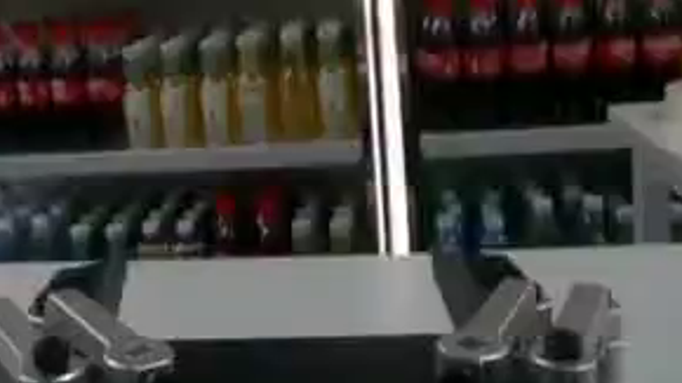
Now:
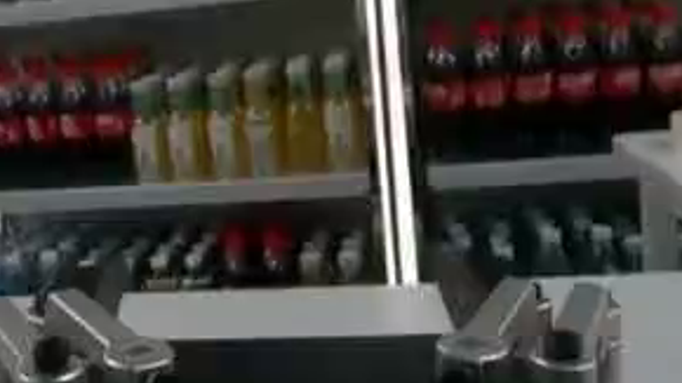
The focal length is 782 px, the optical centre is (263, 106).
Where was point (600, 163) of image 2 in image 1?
[594, 133]
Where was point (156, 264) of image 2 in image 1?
[147, 230]
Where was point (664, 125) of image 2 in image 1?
[658, 96]
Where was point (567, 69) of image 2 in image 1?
[563, 38]
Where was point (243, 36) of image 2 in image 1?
[238, 1]
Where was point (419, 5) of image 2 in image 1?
out of view
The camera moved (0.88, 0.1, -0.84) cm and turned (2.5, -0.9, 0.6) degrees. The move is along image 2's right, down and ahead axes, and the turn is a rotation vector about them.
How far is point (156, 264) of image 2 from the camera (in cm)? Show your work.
Match in image 1: (147, 230)
Lens distortion: small
Corrected for the turn = (147, 230) rotated by (-2.5, 0.9, -0.6) degrees = (160, 266)
Disparity in x = 160 - 156 = 4 px, too small to triangulate
Estimated depth ≈ 145.8 cm
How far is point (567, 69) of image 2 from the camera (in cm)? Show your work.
Match in image 1: (563, 38)
Lens distortion: small
Corrected for the turn = (563, 38) rotated by (-2.5, 0.9, -0.6) degrees = (576, 69)
Disparity in x = 576 - 567 = 9 px, too small to triangulate
Estimated depth ≈ 129.4 cm
